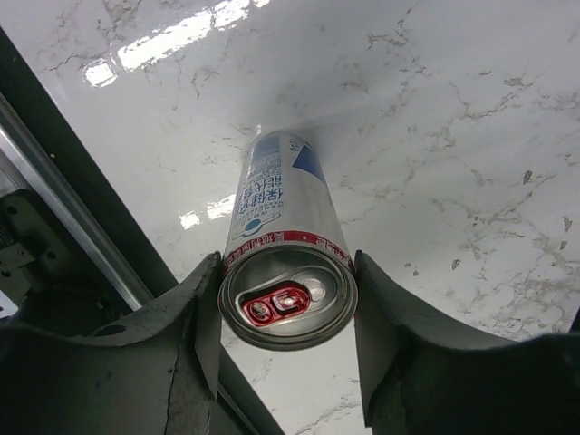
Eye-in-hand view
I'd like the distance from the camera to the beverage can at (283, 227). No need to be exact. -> 122 millimeters
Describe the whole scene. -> A dark two-fingered gripper is around the top of a silver and white drink can with blue markings and a red pull tab. Behind it is a glossy white surface with grey veining and bright light reflections. Dark equipment and a metallic bar run along the left side.
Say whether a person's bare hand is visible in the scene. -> No, there is no bare hand in view.
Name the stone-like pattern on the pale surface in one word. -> Marble
